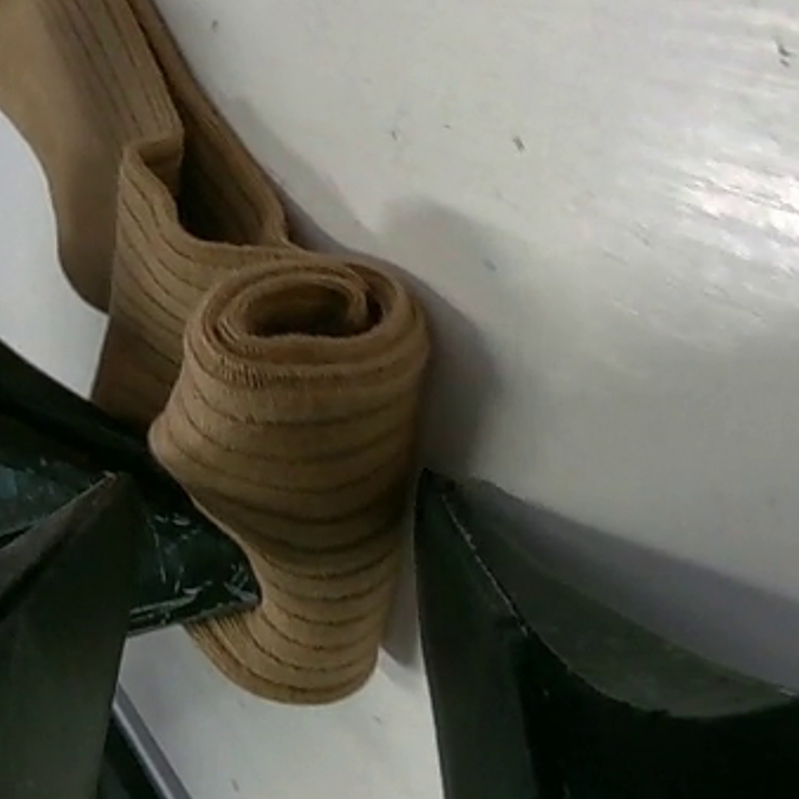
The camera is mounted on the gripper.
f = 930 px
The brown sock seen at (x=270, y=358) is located 3cm from the end effector's fingertips.
